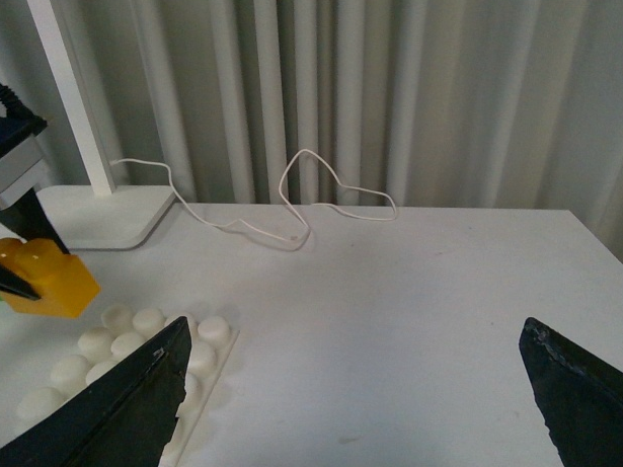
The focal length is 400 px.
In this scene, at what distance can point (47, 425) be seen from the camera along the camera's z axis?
0.06 m

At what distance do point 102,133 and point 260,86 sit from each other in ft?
0.80

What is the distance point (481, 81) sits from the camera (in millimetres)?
539

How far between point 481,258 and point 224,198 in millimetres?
404

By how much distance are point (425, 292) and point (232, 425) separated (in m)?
0.23

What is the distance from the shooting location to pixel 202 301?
41.7 centimetres

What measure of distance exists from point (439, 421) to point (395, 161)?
373 mm

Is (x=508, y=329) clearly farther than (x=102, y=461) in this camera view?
Yes

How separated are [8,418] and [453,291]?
0.40 meters

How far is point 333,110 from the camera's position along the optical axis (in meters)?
0.56

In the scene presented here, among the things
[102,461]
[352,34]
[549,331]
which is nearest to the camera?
[102,461]

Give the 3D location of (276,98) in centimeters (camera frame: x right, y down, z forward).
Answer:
(-4.8, -18.2, 54.5)

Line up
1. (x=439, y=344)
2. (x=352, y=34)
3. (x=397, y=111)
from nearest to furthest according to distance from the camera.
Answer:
(x=439, y=344), (x=352, y=34), (x=397, y=111)

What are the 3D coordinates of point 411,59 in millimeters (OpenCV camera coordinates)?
(126, -219, 505)

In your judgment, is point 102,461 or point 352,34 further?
point 352,34

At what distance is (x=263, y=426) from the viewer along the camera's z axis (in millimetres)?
294

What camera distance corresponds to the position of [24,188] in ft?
0.78

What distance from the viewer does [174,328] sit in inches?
3.64

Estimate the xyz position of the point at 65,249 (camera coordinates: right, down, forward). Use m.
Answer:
(-0.185, 0.012, 0.302)

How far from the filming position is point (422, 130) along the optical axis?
56.5 centimetres

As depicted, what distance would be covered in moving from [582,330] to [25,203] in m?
0.47

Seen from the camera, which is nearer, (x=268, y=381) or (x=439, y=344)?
(x=268, y=381)

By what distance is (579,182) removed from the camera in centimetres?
58.7
